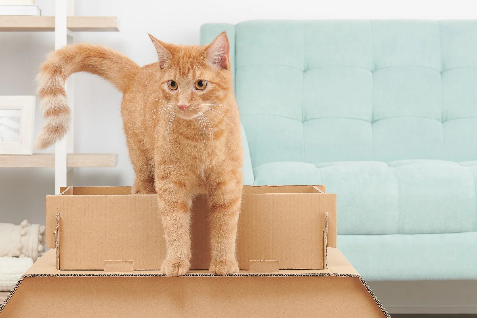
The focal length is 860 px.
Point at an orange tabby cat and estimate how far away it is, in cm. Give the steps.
Pixel: (167, 134)
Edges: (100, 45), (237, 270)
Size in pixels = √((237 - 100)² + (270 - 45)²) = 263 px
Real size ≈ 35.8 cm
Depth = focal length × real size / size in pixels = 860 × 35.8 / 263 = 117.1 cm
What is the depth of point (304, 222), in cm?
117.3
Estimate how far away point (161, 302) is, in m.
1.116
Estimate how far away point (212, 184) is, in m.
1.166
